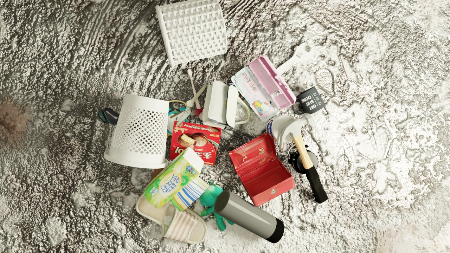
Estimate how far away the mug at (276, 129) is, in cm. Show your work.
Edge pixels: (290, 115), (275, 141)
Real span across the view: about 10.2 cm
Apparent span = sqrt((290 - 275)^2 + (141 - 115)^2) = 30 px
Focal length: about 320 px
Depth = focal length * real span / apparent span = 320 * 10.2 / 30 = 108.8 cm
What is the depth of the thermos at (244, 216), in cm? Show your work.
Edge pixels: (216, 198), (282, 235)
Real span across the view: about 24.9 cm
Apparent span = sqrt((282 - 216)^2 + (235 - 198)^2) = 76 px
Depth = focal length * real span / apparent span = 320 * 24.9 / 76 = 104.8 cm
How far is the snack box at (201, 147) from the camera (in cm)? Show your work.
Edge pixels: (171, 139), (218, 146)
Real span across the view: about 15.8 cm
Apparent span = sqrt((218 - 171)^2 + (146 - 139)^2) = 48 px
Depth = focal length * real span / apparent span = 320 * 15.8 / 48 = 105.3 cm
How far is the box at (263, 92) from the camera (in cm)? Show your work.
Edge pixels: (251, 61), (286, 108)
Real span across the view: about 19.9 cm
Apparent span = sqrt((286 - 251)^2 + (108 - 61)^2) = 59 px
Depth = focal length * real span / apparent span = 320 * 19.9 / 59 = 107.9 cm
